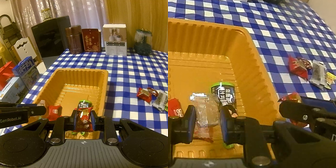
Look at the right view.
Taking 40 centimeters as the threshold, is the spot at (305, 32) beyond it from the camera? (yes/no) yes
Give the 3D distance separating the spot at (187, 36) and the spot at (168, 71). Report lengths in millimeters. 80 millimeters
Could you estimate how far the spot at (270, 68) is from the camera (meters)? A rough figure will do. 0.42 meters
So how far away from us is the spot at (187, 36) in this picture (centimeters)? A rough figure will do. 33 centimeters
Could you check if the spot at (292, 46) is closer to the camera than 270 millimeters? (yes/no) no
